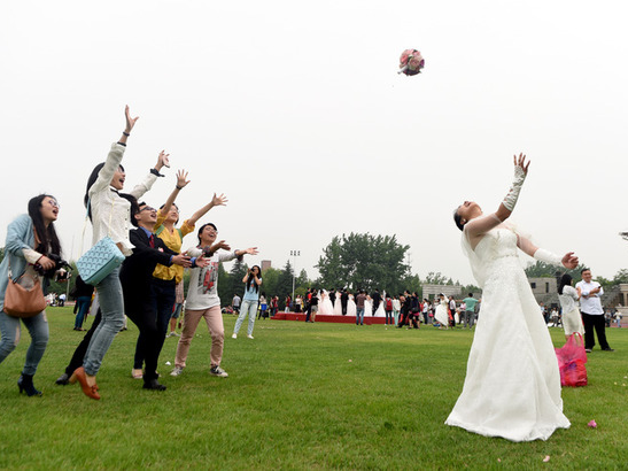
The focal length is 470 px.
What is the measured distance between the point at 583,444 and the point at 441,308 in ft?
79.0

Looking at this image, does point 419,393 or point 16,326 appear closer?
point 16,326

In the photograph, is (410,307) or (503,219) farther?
(410,307)

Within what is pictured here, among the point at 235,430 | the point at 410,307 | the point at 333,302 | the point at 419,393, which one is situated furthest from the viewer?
the point at 333,302

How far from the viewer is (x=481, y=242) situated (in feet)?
15.5

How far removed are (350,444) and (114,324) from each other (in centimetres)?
282

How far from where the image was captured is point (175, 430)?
372 cm

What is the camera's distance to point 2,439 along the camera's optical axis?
3275mm

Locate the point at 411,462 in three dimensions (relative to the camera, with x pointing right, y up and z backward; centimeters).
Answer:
(66, -153, -318)

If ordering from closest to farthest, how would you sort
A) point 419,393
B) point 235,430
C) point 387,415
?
point 235,430 → point 387,415 → point 419,393

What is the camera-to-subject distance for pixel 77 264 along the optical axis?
473 centimetres

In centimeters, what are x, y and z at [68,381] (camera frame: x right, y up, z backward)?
(-294, -175, -555)

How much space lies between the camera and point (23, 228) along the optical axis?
462cm

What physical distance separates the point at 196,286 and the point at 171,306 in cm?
49

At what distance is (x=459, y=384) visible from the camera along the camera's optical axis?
250 inches

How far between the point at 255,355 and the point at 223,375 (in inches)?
106

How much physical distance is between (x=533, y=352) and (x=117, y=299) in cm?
413

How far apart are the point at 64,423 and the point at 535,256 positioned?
471cm

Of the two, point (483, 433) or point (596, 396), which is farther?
point (596, 396)

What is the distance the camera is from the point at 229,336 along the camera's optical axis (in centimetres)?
1396

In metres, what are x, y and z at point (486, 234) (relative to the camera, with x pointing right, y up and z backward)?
(1.71, 0.00, -4.69)

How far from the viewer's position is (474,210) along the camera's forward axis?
4.98 meters

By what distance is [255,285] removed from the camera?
1307 centimetres
